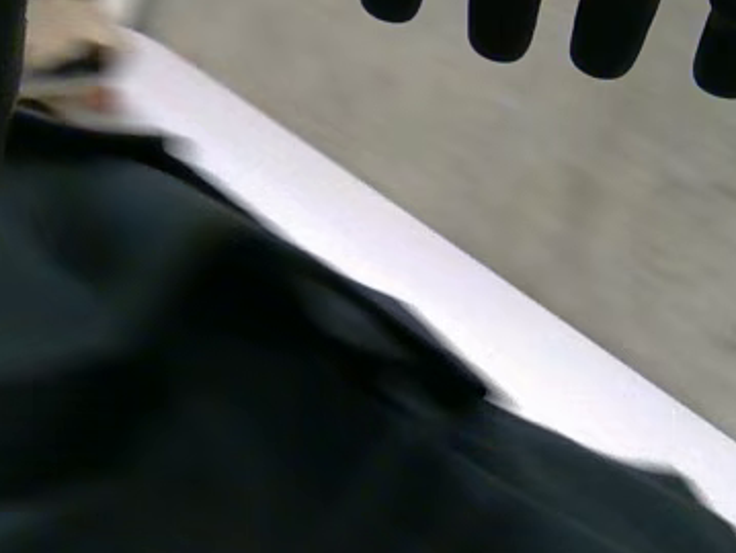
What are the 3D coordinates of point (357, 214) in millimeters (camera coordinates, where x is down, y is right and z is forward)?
(-56, -10, 739)

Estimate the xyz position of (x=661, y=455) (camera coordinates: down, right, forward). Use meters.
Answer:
(0.126, 0.205, 0.560)

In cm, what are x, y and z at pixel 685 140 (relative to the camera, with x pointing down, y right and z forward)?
(-11.2, 26.3, 68.3)

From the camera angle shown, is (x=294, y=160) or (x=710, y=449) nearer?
(x=710, y=449)

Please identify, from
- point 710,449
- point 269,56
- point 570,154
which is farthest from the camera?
point 269,56

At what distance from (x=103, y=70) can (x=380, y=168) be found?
356mm

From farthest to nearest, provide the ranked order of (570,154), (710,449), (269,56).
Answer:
(269,56), (570,154), (710,449)

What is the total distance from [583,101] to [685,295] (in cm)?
19.2

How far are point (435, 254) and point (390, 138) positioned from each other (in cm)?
15.9

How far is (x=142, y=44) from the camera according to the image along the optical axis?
0.969 metres

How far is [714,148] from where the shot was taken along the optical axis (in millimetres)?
671

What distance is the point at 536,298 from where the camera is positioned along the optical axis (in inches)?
29.95

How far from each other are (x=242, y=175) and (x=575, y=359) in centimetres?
31.3

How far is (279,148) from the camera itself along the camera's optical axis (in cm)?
81.6

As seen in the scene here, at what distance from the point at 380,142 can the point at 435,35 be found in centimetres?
11.7

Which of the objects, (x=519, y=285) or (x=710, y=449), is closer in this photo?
(x=710, y=449)

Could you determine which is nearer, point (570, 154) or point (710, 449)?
point (710, 449)

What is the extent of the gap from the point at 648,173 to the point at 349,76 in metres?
0.327

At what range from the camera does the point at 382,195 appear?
0.834 m

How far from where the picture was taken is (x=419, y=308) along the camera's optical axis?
1.934 ft

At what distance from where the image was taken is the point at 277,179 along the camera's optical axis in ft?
2.348

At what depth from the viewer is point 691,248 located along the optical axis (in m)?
0.685

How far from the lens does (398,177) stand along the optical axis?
2.744ft
